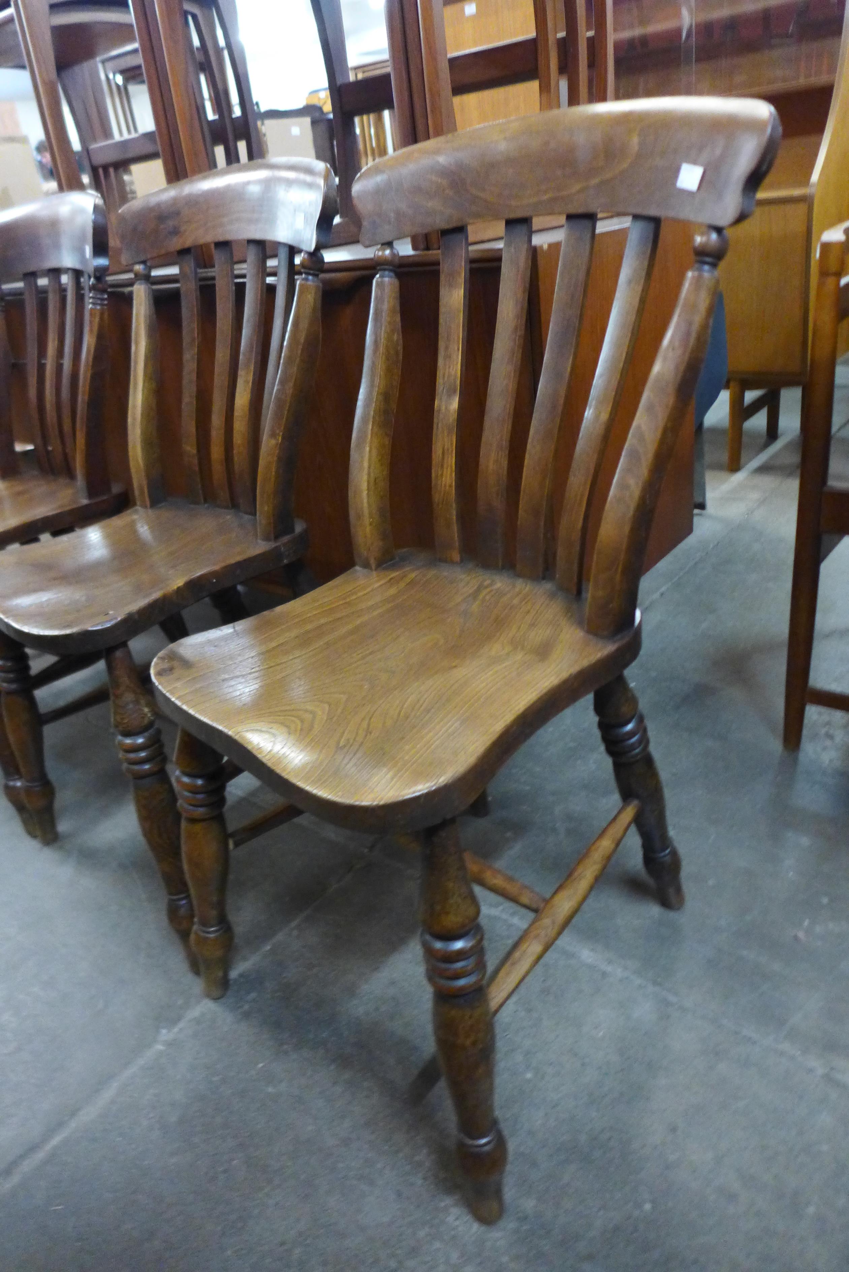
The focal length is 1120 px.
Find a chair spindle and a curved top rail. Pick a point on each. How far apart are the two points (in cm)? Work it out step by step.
Chair spindle: pixel (652, 447), depth ≈ 99.1 cm
Curved top rail: pixel (578, 165), depth ≈ 105.0 cm
Gap in the image plane ≈ 27.8 cm
Depth gap = 105.0 - 99.1 = 5.9 cm
Distance = √(gap in the image plane² + depth gap²) = √(27.8² + 5.9²) = 28.4 cm
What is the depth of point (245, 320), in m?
1.397
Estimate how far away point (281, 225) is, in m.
1.289
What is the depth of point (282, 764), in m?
0.961
